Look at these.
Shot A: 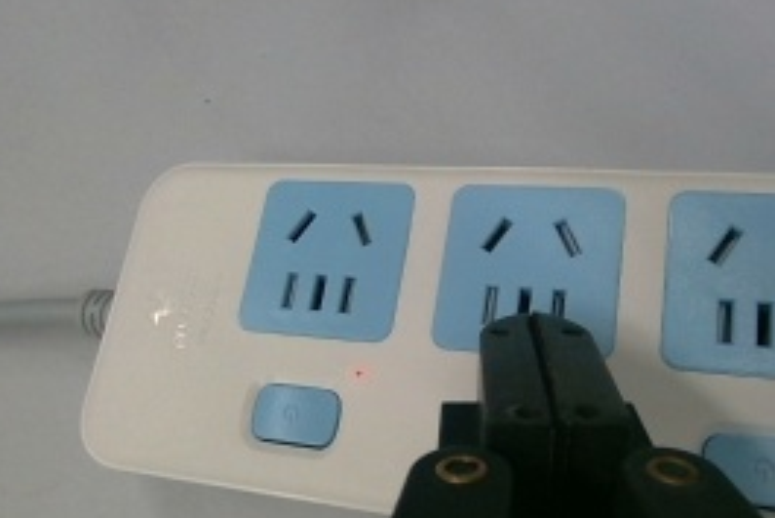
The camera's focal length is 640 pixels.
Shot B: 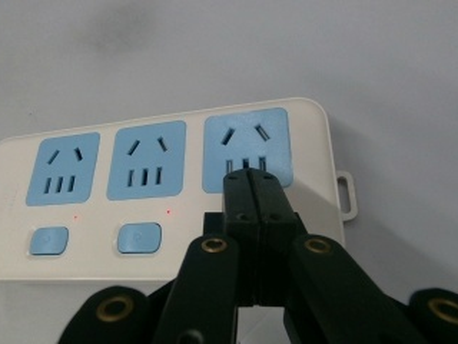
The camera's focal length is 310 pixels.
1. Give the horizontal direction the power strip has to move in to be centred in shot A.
left
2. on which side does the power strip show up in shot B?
left
